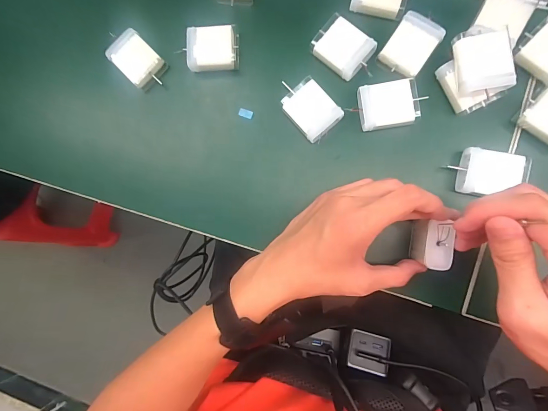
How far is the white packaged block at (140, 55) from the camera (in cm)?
32.6
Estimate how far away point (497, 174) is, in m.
0.269
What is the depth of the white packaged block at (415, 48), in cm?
29.0
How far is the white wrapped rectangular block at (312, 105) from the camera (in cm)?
30.3
